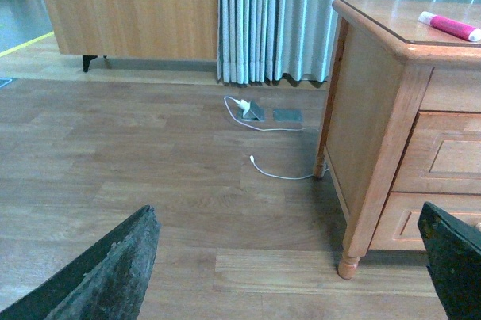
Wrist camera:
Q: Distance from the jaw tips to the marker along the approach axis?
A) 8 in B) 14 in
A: B
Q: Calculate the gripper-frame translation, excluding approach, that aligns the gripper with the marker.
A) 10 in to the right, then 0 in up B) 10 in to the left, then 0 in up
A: A
